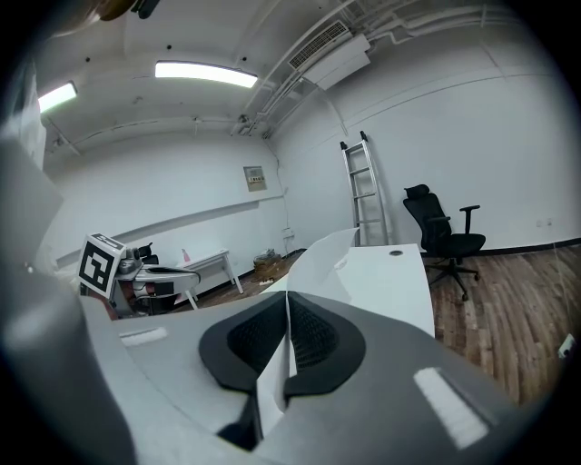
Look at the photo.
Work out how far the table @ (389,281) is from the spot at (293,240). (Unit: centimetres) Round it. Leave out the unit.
268

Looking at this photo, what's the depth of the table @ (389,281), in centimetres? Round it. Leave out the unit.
36

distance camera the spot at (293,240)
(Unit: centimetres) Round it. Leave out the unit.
303

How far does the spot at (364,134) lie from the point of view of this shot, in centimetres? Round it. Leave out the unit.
140

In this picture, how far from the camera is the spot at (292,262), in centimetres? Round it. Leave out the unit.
257

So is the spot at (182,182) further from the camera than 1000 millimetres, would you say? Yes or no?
yes

